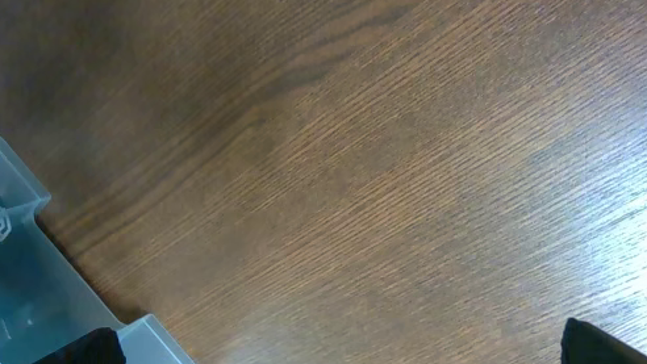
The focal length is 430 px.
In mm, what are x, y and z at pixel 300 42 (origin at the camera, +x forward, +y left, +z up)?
(241, 13, 78)

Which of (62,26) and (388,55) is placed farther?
(62,26)

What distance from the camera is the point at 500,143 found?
0.228m

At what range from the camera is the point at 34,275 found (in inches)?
10.55

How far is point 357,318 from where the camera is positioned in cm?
26.0

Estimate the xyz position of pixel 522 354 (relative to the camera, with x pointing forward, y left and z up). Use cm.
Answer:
(24.3, -11.6, -10.0)

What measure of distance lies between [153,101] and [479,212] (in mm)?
204

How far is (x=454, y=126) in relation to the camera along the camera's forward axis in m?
0.231

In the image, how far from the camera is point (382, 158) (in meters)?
0.241

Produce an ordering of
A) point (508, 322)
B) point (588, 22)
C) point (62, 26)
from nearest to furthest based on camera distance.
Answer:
point (588, 22)
point (508, 322)
point (62, 26)

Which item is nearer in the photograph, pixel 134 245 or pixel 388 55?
pixel 388 55

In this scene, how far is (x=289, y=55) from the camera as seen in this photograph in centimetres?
24.3

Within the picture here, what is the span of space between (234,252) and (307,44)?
0.439ft

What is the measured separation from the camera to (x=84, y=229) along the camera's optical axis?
28.9 centimetres

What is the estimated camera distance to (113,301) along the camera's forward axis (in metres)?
0.294

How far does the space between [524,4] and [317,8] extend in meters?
0.106

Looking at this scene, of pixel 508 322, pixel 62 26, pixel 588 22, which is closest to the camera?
pixel 588 22

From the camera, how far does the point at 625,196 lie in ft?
0.719

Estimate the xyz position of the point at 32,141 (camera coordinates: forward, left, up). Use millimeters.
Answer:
(287, 196, 27)

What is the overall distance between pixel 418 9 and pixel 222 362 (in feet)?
0.819

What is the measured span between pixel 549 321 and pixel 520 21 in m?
0.164

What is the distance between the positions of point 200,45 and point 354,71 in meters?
0.092

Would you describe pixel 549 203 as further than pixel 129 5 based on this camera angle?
No
